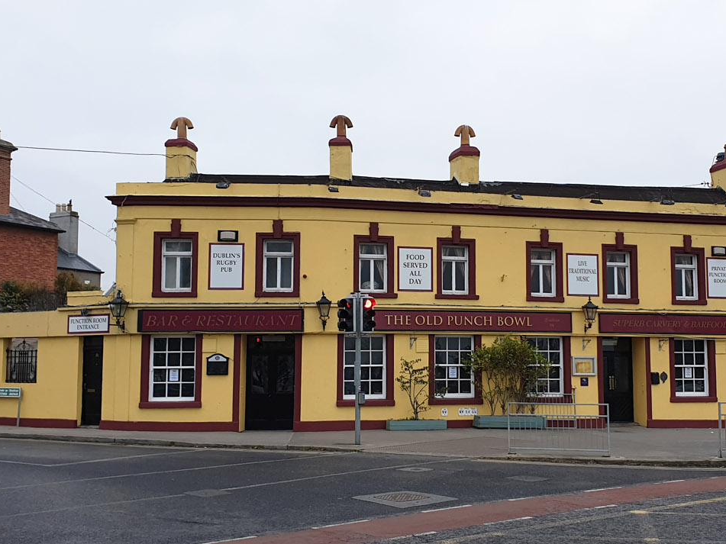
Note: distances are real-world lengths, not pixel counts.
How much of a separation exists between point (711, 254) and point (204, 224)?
573 inches

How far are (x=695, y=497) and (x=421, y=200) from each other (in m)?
12.5

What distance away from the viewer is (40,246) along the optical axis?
35.1 m

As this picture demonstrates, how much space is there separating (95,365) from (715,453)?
15.9 metres

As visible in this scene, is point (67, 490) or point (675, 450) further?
point (675, 450)

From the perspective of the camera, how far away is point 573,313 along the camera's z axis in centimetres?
2280

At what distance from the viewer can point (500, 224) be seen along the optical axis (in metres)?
22.9

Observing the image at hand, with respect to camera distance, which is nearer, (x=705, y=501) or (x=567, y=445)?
(x=705, y=501)

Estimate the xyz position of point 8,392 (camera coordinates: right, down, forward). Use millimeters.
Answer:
(-9911, 3382, 23709)

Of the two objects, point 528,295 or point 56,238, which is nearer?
point 528,295

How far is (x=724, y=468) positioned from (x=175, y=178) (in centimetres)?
1611

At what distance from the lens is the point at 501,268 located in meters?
22.8

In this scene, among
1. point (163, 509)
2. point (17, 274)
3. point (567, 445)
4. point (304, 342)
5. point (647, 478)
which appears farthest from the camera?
point (17, 274)

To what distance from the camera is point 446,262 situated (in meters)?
22.7

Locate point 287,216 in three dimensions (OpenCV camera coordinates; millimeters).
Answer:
(-1986, -1471, 21909)

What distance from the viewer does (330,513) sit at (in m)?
10.5

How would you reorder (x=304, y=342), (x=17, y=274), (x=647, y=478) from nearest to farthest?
(x=647, y=478)
(x=304, y=342)
(x=17, y=274)

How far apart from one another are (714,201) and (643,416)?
7.34 meters

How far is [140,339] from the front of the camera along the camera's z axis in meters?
21.8

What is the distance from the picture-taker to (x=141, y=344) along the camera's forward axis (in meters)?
21.8

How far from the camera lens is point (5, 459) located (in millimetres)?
16367

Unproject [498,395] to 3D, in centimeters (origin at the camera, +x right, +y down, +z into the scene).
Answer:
(371, 337, 2231)

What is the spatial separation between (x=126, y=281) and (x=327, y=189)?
19.0 feet
